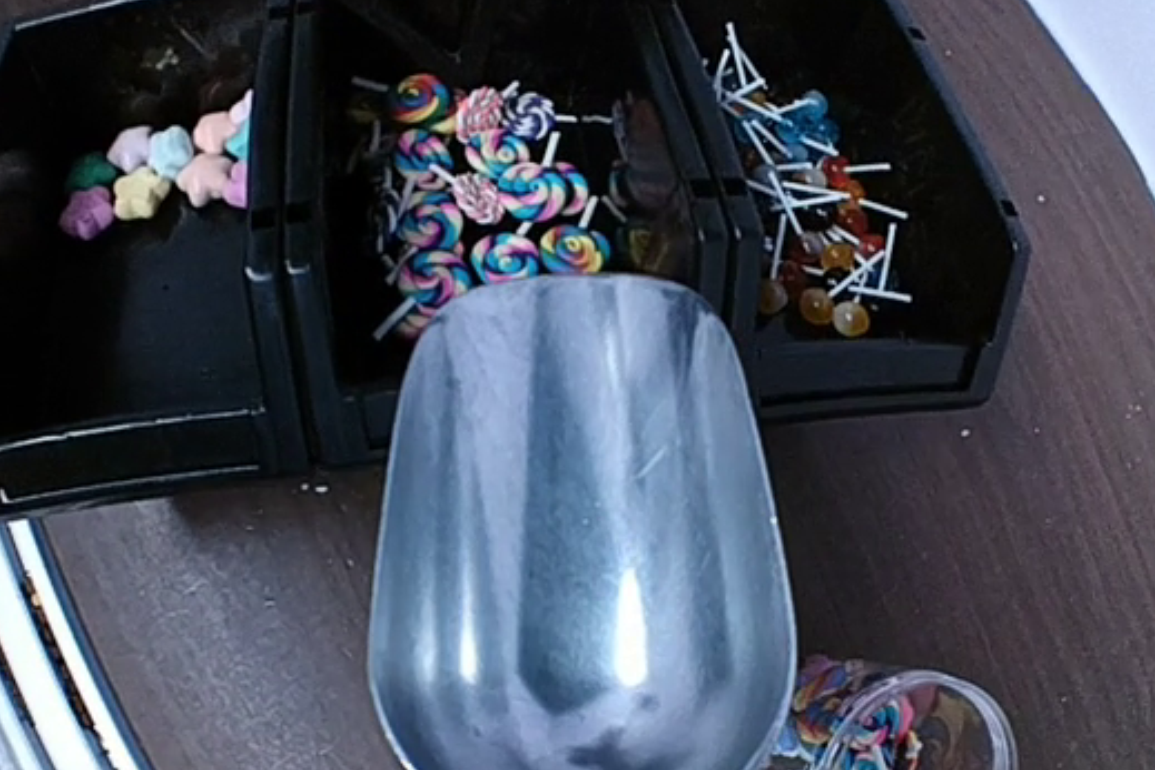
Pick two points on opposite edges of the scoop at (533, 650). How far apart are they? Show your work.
Actual span ~ 5.7 cm
Endpoints: (370, 650), (793, 650)
Apparent span = 793 - 370 = 423 px
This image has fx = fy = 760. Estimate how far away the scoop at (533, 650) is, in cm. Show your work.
Depth = focal length * actual span / apparent span = 760 * 5.7 / 423 = 10.2 cm
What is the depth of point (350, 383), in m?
0.21
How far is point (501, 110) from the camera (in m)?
0.27
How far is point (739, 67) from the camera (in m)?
0.28
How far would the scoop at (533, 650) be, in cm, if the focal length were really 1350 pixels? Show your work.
Depth = focal length * actual span / apparent span = 1350 * 5.7 / 423 = 18.2 cm
